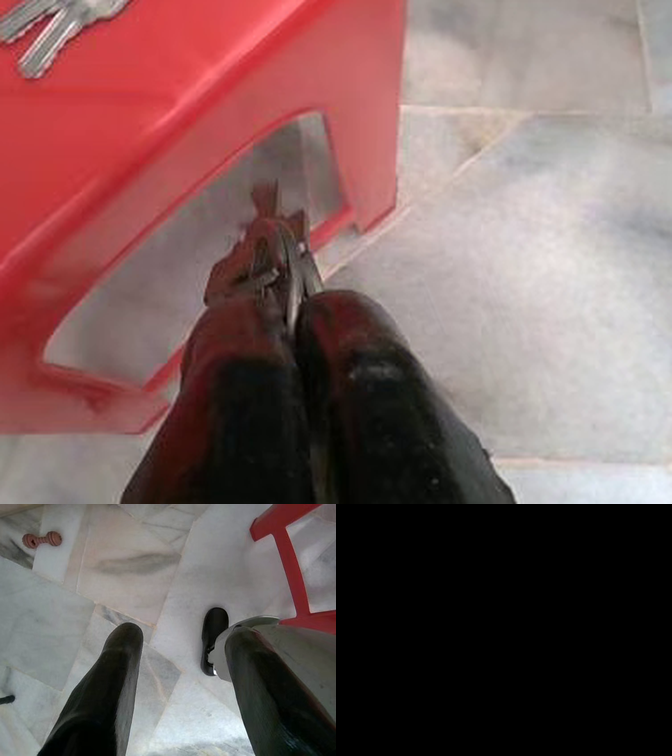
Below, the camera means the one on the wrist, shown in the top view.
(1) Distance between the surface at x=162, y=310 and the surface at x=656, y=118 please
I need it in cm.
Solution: ~48 centimeters
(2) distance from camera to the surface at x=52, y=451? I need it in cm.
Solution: The surface at x=52, y=451 sits about 62 centimeters away.
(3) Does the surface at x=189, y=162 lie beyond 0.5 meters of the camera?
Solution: Nope
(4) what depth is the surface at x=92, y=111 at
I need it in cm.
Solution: I'd estimate 21 centimeters.
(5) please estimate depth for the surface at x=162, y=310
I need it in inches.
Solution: 25 inches.
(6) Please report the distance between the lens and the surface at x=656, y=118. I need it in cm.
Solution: I'd say 70 centimeters.
